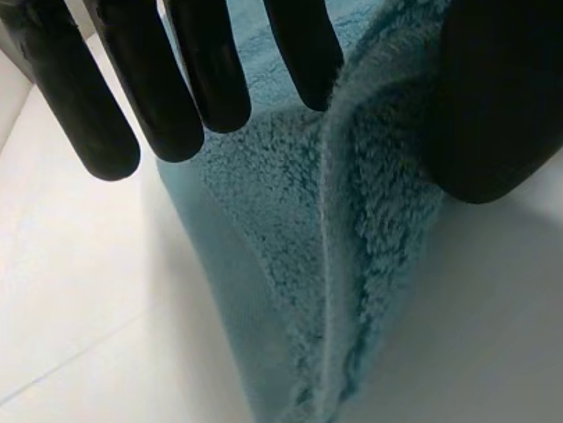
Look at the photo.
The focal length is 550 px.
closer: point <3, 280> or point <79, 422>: Point <79, 422>.
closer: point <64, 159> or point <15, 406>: Point <15, 406>.
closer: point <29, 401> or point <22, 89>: Point <29, 401>.
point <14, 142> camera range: 46.2 cm.
